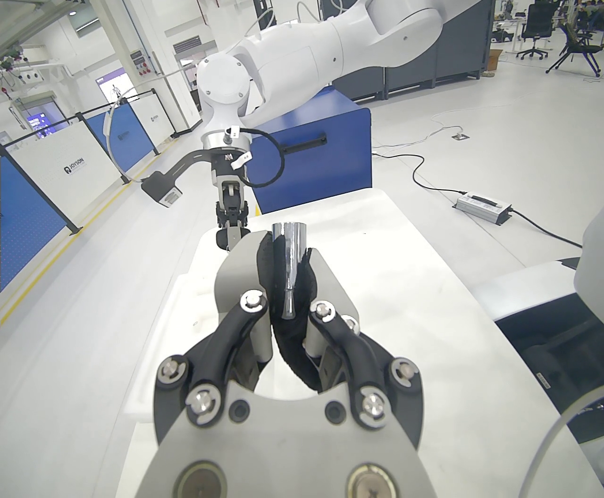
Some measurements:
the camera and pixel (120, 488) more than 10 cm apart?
yep

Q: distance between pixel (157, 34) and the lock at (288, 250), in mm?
about 6797 mm

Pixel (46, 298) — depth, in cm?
about 185.5 cm

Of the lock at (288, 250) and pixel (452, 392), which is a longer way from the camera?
pixel (452, 392)

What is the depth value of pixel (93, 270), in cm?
about 197.7 cm

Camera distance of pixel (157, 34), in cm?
about 432.8 cm

